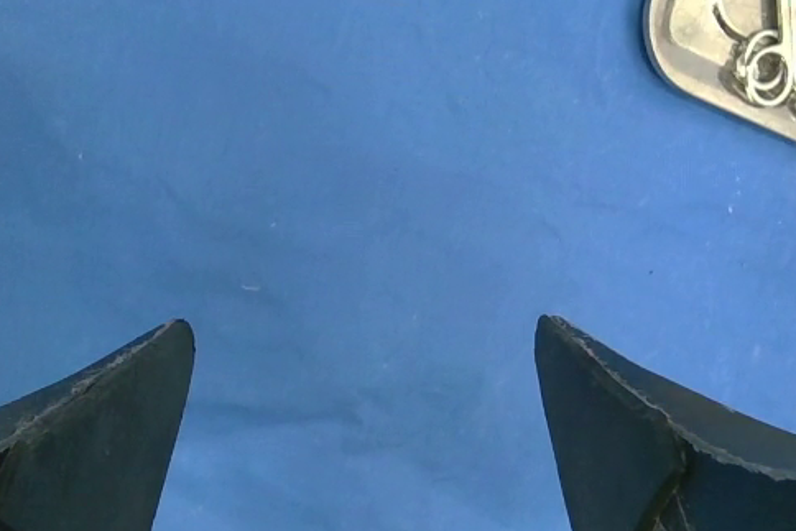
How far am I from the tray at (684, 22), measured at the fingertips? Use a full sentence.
The gap between the jaw tips and the tray at (684, 22) is about 23.1 cm.
